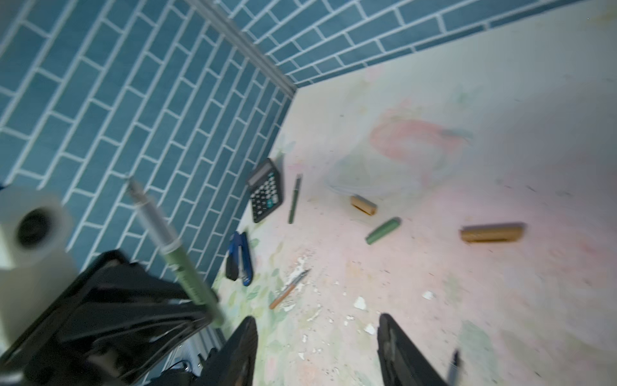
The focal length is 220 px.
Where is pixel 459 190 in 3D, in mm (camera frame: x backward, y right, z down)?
(-299, 200, -16)

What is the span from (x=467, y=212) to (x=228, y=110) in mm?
661

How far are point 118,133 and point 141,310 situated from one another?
1.881 feet

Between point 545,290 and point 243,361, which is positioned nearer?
point 243,361

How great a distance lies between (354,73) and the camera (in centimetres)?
55.1

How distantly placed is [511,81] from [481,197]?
0.164 m

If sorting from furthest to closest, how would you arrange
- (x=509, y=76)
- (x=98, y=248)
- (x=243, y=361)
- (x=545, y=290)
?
(x=98, y=248) > (x=509, y=76) > (x=545, y=290) > (x=243, y=361)

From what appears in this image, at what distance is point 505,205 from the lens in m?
0.260

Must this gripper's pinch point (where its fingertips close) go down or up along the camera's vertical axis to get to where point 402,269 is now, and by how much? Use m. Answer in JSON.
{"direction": "down", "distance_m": 0.040}

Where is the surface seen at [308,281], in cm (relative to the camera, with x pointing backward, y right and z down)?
(-42.2, -0.9, 14.4)

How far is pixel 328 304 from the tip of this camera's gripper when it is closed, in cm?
30.5

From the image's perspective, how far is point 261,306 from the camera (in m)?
0.488

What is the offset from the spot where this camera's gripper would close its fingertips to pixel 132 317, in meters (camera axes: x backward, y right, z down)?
(-0.033, -0.106, 0.013)

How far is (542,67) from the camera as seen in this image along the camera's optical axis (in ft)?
0.927

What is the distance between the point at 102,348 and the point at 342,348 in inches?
11.71

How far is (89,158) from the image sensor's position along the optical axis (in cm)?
49.6

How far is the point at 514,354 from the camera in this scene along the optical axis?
0.214m

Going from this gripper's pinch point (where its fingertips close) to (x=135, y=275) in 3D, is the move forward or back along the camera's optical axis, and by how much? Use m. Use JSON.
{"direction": "forward", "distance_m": 0.054}

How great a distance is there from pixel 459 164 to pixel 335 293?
269mm

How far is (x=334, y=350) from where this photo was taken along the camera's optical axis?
340 millimetres

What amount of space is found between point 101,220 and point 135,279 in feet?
1.811

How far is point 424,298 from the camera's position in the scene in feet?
0.928

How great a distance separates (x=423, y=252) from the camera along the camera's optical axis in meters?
0.302

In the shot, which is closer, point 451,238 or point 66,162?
point 451,238

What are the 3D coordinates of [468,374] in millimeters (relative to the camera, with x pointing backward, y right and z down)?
(-231, 165, 171)

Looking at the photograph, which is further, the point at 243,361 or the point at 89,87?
the point at 89,87

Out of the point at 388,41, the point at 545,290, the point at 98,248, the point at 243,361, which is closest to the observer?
the point at 243,361
